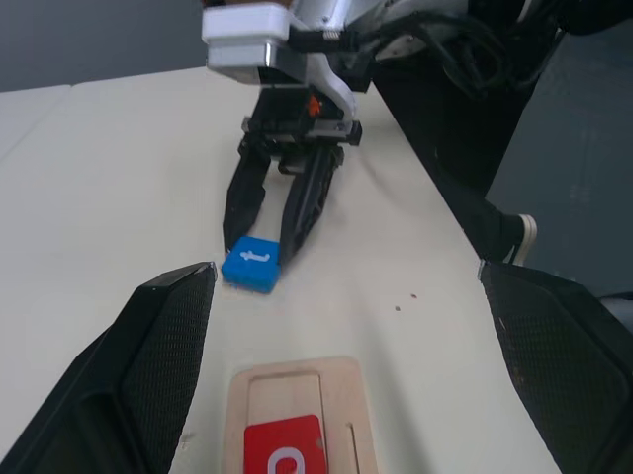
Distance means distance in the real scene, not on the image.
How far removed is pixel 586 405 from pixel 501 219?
0.949 metres

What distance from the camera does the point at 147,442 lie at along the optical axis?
6.5 centimetres

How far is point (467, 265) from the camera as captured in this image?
22.8cm

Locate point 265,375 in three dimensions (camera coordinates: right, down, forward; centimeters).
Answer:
(-2.3, 6.3, 18.3)

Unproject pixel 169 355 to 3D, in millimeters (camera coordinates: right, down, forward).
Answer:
(-28, 22, 74)

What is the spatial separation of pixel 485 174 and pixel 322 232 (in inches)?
28.41

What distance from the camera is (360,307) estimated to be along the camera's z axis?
21.2 centimetres

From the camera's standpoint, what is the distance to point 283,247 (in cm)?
22.3

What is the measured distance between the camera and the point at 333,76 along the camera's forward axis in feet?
0.741

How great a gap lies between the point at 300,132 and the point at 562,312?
0.585 feet

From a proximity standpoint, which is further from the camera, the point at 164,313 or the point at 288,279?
the point at 288,279

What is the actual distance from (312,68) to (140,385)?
19.0 centimetres

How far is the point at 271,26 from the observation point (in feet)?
0.536

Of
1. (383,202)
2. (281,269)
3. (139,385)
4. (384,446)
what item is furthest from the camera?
(383,202)

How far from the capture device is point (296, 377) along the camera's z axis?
182mm

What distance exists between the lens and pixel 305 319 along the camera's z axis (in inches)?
8.28

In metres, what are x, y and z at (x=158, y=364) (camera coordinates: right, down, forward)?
(-0.028, 0.022, 0.070)

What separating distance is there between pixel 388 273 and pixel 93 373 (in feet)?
0.608

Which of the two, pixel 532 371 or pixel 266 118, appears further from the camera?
pixel 266 118

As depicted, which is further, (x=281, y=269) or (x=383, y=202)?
(x=383, y=202)

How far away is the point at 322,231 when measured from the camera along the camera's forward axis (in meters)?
0.262

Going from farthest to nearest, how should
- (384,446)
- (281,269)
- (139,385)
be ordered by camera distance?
(281,269) → (384,446) → (139,385)

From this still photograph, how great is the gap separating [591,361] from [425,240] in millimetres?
186
